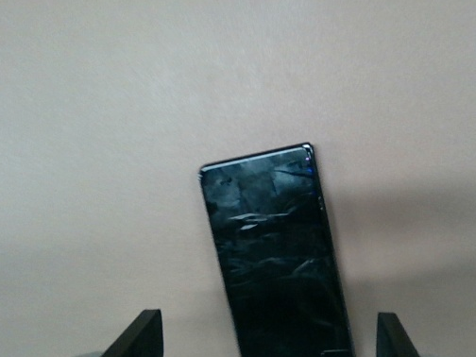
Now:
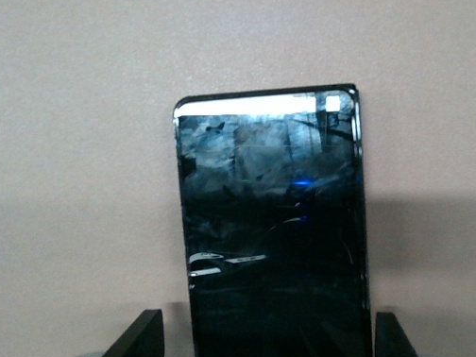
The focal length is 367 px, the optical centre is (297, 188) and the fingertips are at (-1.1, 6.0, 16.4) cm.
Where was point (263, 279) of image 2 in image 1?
[270, 272]
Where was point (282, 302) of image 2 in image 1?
[284, 286]
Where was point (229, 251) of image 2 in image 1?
[246, 258]
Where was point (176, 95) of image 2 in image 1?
[197, 162]
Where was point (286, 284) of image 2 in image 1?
[285, 273]
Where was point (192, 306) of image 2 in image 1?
[227, 296]
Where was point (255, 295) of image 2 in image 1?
[267, 282]
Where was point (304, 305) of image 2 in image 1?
[298, 286]
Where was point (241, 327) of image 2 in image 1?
[260, 305]
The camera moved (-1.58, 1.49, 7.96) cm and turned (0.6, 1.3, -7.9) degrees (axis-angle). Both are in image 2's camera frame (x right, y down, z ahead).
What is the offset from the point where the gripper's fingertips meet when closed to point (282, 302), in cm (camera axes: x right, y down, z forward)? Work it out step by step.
In image 1: (284, 286)
Lens distortion: small
Corrected for the turn = (284, 286) rotated by (-0.6, -1.3, 7.9) degrees = (262, 287)
Shift in x = 262 - 282 = -20 px
Pixels from centre = 262 - 297 = -35 px
Depth = (focal length * move right - pixels from centre * move ahead) / shift = (367 * (-1.58) - (-35) * 7.96) / (-20) = (-579.86 - (-278.6)) / (-20) = -301.26 / (-20) = 15.1 cm
Right of the camera = (x - centre x) * depth / focal length = (282 - 297) * 15.1 / 367 = -0.6 cm
Down from the camera = (y - centre y) * depth / focal length = (302 - 188) * 15.1 / 367 = 4.7 cm
From the fingertips = (right, down, depth) - fingertips = (-0.6, 4.7, 15.1) - (-1.1, 6.0, 16.4) = (0.5, -1.3, -1.3) cm
Between the fingers? maybe
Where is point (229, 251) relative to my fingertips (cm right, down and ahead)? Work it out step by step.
In image 1: (246, 258)
Lens distortion: small
Corrected for the turn = (246, 258) rotated by (-0.6, -1.3, 7.9) degrees = (228, 254)
Shift in y = 254 - 251 = 3 px, too small to triangulate
Estimated depth: about 14.5 cm
Right of the camera = (x - centre x) * depth / focal length = (229 - 297) * 14.5 / 367 = -2.7 cm
Down from the camera = (y - centre y) * depth / focal length = (251 - 188) * 14.5 / 367 = 2.5 cm
From the fingertips = (right, down, depth) - fingertips = (-2.7, 2.5, 14.5) - (-1.1, 6.0, 16.4) = (-1.6, -3.5, -1.9) cm
Between the fingers? no
